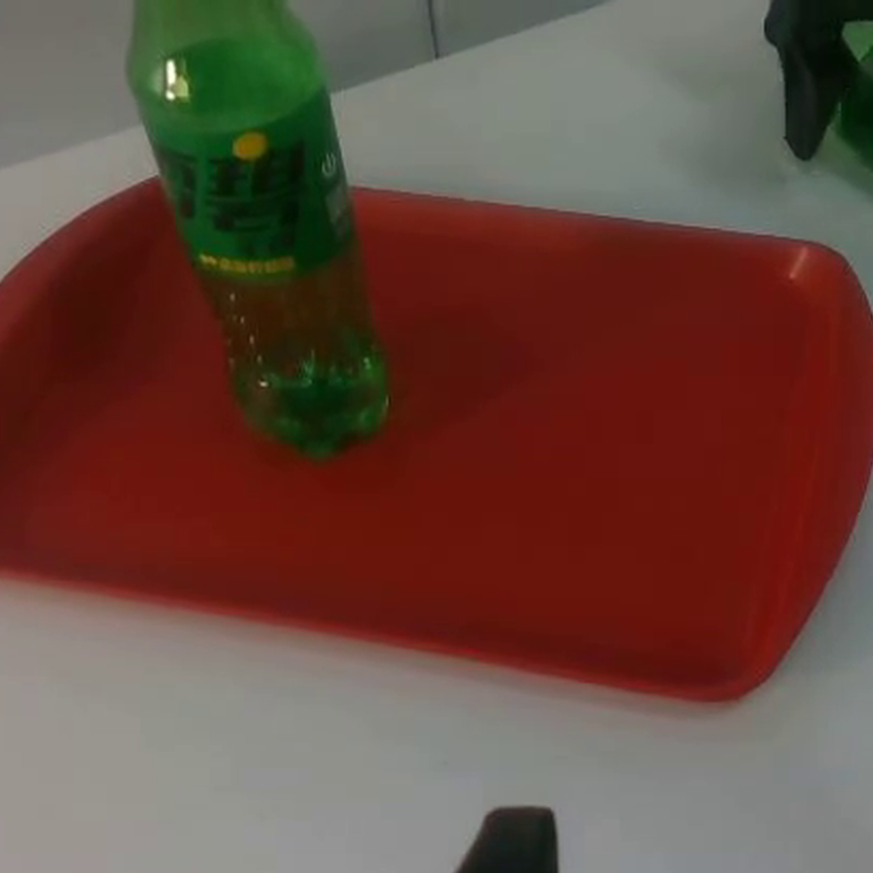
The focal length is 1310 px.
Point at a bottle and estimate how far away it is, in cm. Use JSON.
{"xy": [227, 75], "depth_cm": 42.3}
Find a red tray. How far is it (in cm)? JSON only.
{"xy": [615, 474], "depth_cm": 53.1}
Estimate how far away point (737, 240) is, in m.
0.605
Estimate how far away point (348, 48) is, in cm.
74.0
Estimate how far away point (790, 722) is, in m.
0.456
